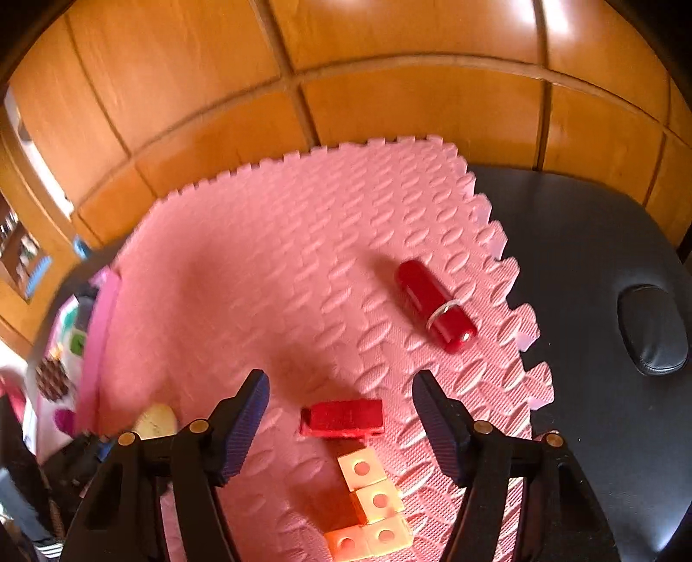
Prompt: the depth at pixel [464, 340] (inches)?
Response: ~5.5 inches

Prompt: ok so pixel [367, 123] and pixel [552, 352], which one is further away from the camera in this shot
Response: pixel [367, 123]

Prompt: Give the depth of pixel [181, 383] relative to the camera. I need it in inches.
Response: ~7.3 inches

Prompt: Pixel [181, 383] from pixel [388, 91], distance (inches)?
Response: ~16.8 inches

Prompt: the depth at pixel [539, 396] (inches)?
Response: ~4.9 inches

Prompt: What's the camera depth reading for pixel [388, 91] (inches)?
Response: ~11.2 inches

